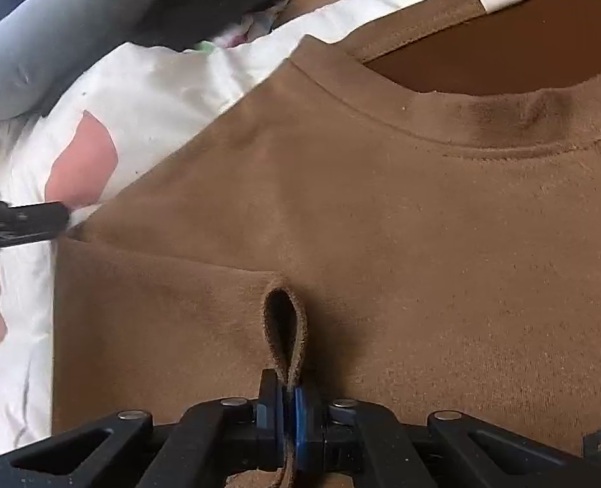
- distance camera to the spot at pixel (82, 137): 29.0cm
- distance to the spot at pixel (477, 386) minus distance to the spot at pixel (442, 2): -7.0cm
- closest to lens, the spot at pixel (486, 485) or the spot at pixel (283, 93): the spot at pixel (486, 485)
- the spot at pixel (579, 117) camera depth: 13.1cm
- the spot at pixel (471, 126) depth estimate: 15.8cm
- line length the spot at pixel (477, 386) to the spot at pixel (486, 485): 6.5cm
